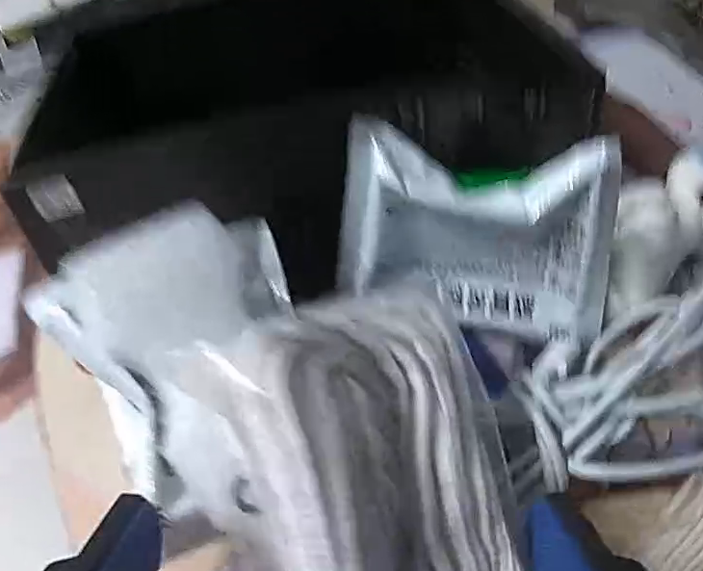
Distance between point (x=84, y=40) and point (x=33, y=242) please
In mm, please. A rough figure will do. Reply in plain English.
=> As the crow flies, point (x=84, y=40) to point (x=33, y=242) is 110mm.
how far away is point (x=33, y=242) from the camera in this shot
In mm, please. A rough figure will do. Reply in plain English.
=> Seen from the camera, point (x=33, y=242) lies at a depth of 151mm.
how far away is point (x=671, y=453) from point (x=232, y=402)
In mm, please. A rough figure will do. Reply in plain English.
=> The actual distance between point (x=232, y=402) and point (x=671, y=453) is close to 132mm.
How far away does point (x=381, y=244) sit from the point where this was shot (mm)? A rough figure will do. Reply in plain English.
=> The camera is separated from point (x=381, y=244) by 165mm.
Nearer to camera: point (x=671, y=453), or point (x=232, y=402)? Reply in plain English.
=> Out of point (x=671, y=453) and point (x=232, y=402), closest to the camera is point (x=232, y=402).
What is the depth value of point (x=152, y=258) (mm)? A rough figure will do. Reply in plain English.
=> From the lens, point (x=152, y=258) is about 132mm away.
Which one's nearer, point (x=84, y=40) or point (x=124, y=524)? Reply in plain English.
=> The nearer to the camera, of point (x=84, y=40) and point (x=124, y=524), is point (x=124, y=524).
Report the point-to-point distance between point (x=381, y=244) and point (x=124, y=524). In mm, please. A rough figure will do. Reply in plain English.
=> From point (x=381, y=244) to point (x=124, y=524) it is 102mm.
